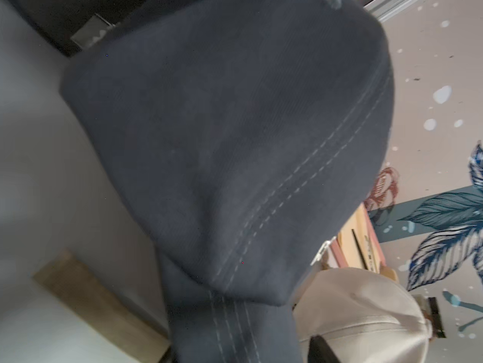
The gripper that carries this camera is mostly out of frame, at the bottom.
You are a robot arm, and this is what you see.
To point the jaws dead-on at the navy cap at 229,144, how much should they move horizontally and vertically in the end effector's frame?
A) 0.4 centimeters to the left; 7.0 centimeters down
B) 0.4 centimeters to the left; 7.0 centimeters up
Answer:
B)
